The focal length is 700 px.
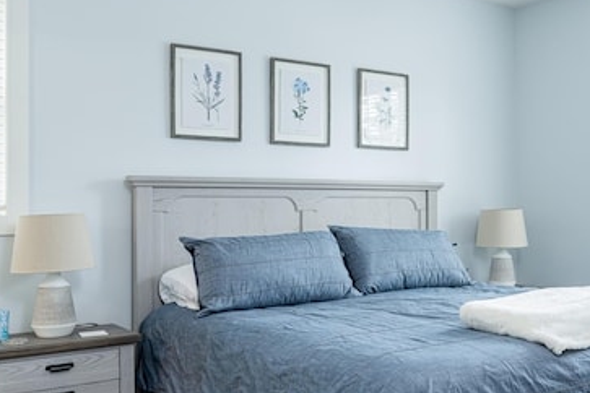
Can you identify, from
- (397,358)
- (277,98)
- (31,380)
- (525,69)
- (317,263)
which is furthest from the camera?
(525,69)

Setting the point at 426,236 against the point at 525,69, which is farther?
the point at 525,69

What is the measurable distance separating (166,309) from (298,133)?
1.36 m

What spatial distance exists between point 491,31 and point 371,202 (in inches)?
67.6

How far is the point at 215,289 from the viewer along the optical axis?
3.07 m

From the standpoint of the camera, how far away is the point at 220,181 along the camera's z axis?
3679 mm

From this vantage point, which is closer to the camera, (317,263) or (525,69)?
(317,263)

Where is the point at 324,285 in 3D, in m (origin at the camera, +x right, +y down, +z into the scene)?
(0.14, 0.42, 3.32)

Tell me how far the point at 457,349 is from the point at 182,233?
188 cm

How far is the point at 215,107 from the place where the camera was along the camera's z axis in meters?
3.80

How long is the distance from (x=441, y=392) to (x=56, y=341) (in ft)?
5.68

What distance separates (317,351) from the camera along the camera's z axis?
221 centimetres

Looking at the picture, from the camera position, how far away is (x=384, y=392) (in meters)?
1.85

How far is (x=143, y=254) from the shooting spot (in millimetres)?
3469

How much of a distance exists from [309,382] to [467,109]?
3268 mm

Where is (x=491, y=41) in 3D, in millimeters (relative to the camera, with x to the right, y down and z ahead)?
(1413, -1108, 5081)

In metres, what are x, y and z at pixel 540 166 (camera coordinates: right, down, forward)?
(1.74, -0.21, 4.95)

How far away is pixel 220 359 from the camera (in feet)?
8.65

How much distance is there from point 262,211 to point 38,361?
146cm

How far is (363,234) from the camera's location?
374 centimetres

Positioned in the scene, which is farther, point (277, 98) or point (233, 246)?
point (277, 98)

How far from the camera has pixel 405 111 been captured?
459 centimetres

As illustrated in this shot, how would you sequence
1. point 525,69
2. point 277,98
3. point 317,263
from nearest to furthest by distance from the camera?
1. point 317,263
2. point 277,98
3. point 525,69
